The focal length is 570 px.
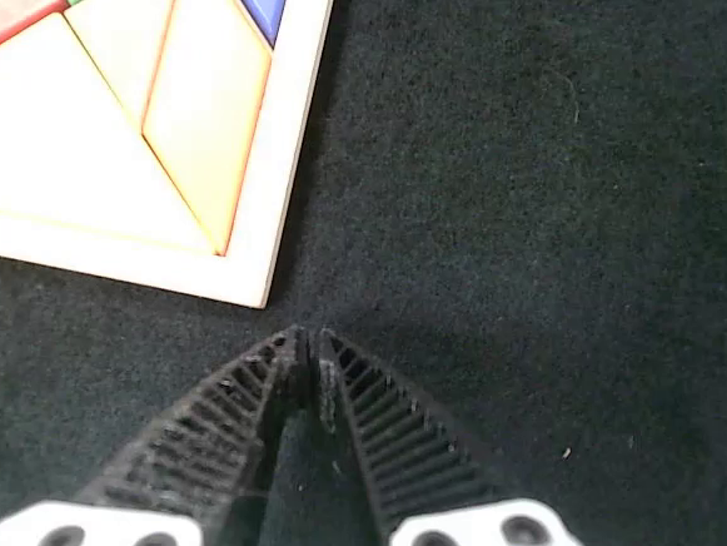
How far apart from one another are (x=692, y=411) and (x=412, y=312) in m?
0.070

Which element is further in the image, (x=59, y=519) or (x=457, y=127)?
(x=457, y=127)

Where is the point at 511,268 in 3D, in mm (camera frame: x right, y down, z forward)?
(36, -1, 140)

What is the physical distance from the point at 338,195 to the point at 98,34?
72mm

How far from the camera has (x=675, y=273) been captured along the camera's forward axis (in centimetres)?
14.1

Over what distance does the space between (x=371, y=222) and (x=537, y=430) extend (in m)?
0.063

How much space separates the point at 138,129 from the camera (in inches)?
5.35

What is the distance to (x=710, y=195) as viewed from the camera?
0.143 metres

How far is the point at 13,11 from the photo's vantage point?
13.8 centimetres

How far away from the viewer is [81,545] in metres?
0.072

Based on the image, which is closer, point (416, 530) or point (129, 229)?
point (416, 530)

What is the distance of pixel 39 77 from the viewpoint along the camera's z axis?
0.447ft

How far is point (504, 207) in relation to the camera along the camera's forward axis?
0.464ft

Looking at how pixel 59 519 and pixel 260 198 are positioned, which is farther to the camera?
pixel 260 198

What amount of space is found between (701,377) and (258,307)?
4.21 inches

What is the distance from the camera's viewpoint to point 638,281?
14.1cm

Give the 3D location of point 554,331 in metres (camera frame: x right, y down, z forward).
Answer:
(0.046, 0.014, 0.139)

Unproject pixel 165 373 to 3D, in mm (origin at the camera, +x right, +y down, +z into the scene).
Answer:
(-47, 24, 135)

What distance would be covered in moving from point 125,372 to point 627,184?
5.11 inches

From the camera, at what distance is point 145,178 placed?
135 millimetres

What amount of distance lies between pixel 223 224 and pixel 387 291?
0.139ft
